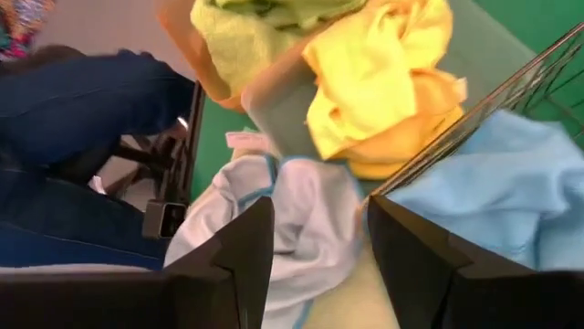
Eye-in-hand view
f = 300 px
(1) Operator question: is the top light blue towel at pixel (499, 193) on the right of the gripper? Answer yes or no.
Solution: Yes.
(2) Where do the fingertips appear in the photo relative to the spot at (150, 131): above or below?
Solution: Below.
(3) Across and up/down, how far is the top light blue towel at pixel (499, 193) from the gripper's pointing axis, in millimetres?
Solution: 148 millimetres to the right; 43 millimetres down.
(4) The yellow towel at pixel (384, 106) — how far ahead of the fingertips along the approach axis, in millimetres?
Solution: About 173 millimetres.
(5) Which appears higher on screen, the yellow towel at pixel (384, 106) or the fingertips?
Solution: The yellow towel at pixel (384, 106).
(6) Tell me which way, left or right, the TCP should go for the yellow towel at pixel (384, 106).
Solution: Right.
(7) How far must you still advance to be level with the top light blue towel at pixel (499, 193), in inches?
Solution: About 4 inches.
